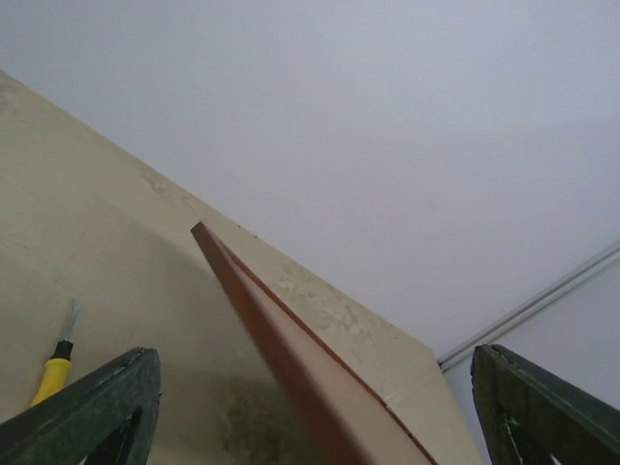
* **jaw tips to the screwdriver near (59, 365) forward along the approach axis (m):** 0.154
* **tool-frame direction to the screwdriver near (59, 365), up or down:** down
